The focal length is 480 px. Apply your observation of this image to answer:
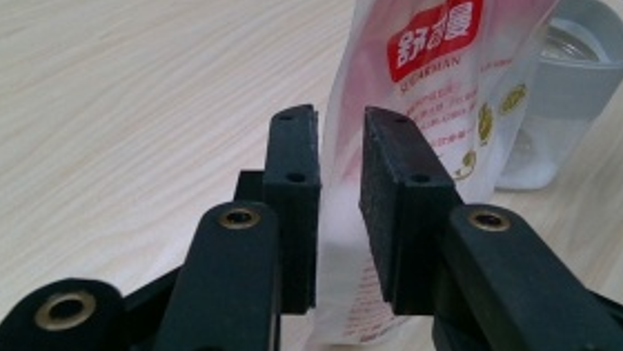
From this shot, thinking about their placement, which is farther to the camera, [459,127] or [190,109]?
[190,109]

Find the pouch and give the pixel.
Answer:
(459,72)

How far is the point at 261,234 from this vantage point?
0.234 feet

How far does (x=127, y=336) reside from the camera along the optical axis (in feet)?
0.206

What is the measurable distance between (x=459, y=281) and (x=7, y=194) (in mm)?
291

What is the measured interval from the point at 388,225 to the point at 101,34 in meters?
0.378

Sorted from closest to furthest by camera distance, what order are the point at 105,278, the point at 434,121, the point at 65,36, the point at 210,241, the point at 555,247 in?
1. the point at 210,241
2. the point at 434,121
3. the point at 105,278
4. the point at 555,247
5. the point at 65,36

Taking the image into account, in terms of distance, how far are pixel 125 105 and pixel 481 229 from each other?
1.022 feet

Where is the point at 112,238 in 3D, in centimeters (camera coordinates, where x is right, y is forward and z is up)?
(-11.0, 26.9, -3.5)

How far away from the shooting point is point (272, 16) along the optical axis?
424 mm

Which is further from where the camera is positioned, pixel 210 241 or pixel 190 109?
pixel 190 109

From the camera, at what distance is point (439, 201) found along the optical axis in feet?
0.265

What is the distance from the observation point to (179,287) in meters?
0.061

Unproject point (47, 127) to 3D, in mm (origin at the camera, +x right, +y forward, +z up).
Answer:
(-176, 318, 32)

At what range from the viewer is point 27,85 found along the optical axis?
1.126 ft

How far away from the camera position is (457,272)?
74mm

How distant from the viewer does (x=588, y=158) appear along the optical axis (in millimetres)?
336

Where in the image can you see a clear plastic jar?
(575,58)

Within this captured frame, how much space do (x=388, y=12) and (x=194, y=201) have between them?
0.220 metres
